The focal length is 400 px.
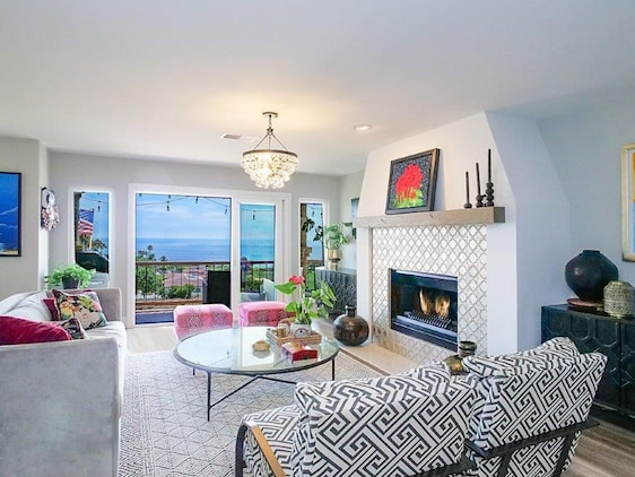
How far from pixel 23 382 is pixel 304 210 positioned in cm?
563

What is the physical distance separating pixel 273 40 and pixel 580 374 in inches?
89.6

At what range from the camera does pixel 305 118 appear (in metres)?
3.74

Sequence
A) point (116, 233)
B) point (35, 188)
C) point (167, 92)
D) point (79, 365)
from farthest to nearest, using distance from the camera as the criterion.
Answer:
point (116, 233)
point (35, 188)
point (167, 92)
point (79, 365)

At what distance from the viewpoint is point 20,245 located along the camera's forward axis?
14.8ft

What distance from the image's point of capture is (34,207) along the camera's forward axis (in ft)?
15.0

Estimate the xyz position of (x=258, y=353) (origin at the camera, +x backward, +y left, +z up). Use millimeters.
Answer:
(-3213, 483, -927)

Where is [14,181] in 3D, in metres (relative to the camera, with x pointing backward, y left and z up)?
(-4.46, 3.50, 0.66)

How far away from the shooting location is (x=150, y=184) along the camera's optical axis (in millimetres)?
5866

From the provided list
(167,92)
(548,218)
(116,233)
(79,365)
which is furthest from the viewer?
(116,233)

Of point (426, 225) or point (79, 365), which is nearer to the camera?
point (79, 365)

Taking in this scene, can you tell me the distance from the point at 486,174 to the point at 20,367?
366 centimetres

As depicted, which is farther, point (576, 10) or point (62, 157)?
point (62, 157)

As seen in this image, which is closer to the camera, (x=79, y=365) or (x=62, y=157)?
(x=79, y=365)

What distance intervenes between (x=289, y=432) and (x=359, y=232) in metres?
3.62

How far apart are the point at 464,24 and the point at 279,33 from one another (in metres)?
1.00

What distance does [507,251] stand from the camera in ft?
11.3

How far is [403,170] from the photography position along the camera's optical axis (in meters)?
4.47

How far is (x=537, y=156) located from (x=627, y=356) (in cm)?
185

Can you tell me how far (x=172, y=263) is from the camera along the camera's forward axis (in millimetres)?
7062

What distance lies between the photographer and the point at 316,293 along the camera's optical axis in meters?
3.69

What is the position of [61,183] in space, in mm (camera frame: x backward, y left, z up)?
(-5321, 3512, 754)

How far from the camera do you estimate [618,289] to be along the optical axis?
9.87 ft
